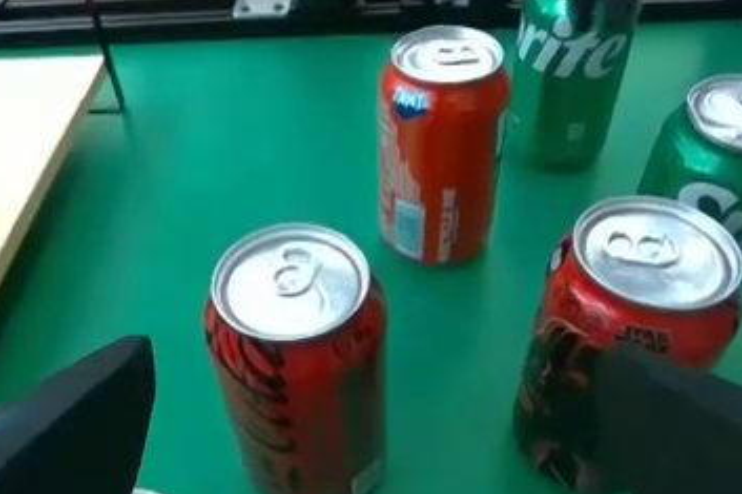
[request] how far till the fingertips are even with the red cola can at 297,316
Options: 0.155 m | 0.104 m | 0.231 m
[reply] 0.104 m
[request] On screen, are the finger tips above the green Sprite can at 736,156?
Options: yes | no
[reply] no
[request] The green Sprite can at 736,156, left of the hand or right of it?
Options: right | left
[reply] right
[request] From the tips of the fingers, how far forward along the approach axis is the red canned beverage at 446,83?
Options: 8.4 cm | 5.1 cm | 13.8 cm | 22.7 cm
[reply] 22.7 cm
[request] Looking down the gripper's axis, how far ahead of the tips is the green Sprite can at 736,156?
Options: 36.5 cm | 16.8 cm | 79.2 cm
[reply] 16.8 cm
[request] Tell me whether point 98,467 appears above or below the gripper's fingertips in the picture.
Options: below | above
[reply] below
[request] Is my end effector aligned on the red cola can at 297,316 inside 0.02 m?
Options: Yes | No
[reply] No
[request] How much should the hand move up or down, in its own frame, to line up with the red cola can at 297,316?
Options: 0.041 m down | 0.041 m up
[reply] 0.041 m down
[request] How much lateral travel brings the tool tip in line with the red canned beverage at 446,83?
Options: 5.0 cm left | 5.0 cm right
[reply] 5.0 cm right
